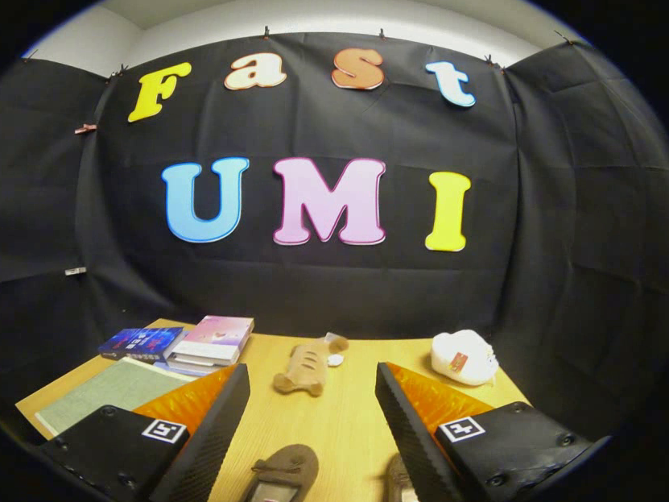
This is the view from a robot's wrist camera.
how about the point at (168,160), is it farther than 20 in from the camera yep
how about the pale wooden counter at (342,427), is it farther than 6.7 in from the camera yep
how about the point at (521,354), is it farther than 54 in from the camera nope
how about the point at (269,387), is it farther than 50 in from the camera nope
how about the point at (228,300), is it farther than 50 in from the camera nope
